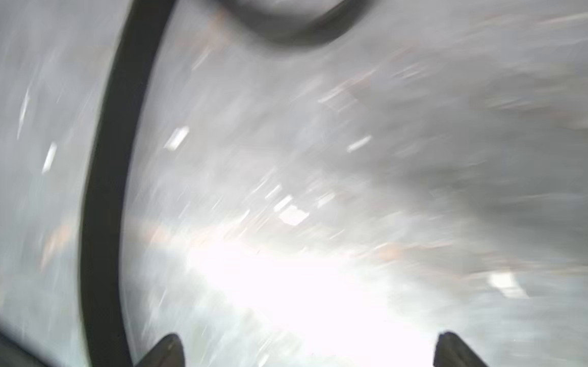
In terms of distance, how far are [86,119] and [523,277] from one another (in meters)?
0.337

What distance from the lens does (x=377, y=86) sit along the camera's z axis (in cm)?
21.6

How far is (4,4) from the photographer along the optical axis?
32.2 cm

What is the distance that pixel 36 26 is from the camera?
12.25 inches

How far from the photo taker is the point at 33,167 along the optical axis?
1.046 ft

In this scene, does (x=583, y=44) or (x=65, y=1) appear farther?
(x=65, y=1)

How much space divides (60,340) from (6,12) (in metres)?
0.280

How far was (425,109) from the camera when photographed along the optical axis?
20.6 cm

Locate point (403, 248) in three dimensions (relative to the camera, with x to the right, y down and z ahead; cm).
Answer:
(6.8, 3.7, 21.1)

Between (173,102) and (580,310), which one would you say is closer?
(580,310)

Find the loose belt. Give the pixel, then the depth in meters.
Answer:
[103,195], 0.273 meters

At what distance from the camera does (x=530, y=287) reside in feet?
0.618

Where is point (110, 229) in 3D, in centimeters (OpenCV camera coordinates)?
(-14.0, 3.2, 27.7)

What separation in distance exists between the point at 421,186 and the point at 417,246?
0.113 feet

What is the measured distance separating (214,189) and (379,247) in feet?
0.393

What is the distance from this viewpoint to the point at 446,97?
19.9cm

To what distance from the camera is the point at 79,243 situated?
0.271 metres
